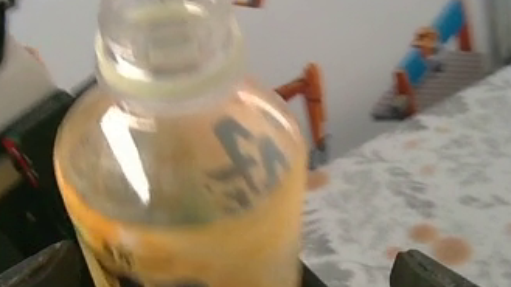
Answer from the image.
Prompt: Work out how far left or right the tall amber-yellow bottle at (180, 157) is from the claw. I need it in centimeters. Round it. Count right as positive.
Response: -1

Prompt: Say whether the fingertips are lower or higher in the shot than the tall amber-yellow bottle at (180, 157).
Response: lower

